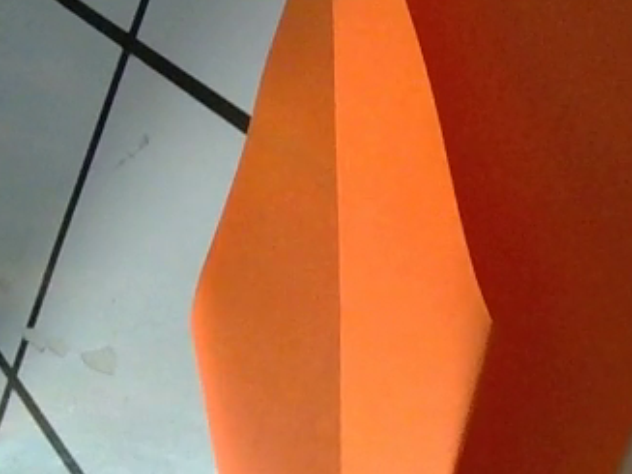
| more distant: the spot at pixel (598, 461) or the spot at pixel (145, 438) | The spot at pixel (145, 438). |
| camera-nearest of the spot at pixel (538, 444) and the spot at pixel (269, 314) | The spot at pixel (538, 444). |
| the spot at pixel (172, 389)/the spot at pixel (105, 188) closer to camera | The spot at pixel (172, 389). |
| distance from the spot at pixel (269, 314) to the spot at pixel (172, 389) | 3.5 centimeters. |
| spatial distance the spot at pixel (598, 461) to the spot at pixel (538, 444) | 0.9 centimeters. |
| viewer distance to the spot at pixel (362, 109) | 13.2 centimeters. |
